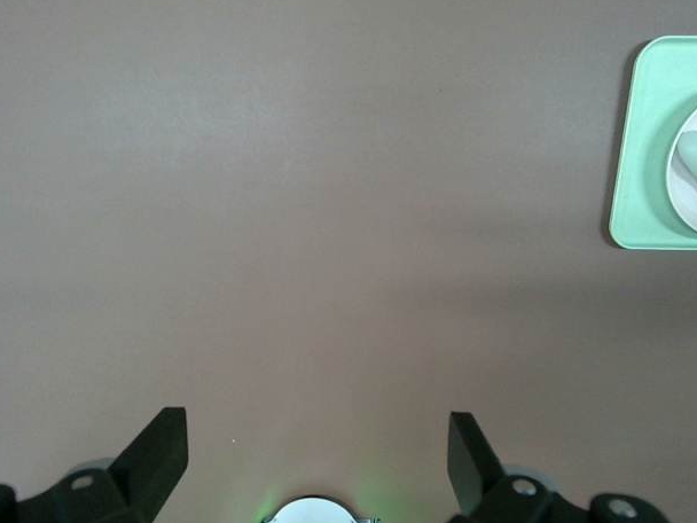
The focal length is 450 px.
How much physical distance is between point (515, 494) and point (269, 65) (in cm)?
58.0

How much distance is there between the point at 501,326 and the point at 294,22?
49.8 centimetres

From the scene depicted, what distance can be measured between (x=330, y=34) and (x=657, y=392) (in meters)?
0.69

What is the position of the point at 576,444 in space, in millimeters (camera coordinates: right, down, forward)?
(354, 284, 682)

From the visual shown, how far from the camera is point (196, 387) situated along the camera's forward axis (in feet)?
2.22

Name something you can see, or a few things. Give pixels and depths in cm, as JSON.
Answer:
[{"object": "tray", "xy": [652, 162], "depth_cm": 58.3}]

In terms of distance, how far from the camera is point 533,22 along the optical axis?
0.56m

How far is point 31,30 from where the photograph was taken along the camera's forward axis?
22.40 inches

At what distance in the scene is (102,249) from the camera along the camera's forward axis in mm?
632

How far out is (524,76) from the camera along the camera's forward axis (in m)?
0.57

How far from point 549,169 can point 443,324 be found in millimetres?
256

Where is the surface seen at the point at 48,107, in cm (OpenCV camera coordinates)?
(-40.1, -20.6, 59.0)

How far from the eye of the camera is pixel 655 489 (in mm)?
696

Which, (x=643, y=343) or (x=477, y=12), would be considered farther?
(x=643, y=343)

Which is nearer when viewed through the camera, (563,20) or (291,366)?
(563,20)

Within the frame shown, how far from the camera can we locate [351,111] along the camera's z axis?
58.4 cm

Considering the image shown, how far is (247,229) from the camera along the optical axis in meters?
0.62

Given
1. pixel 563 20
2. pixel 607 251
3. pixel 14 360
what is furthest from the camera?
pixel 14 360
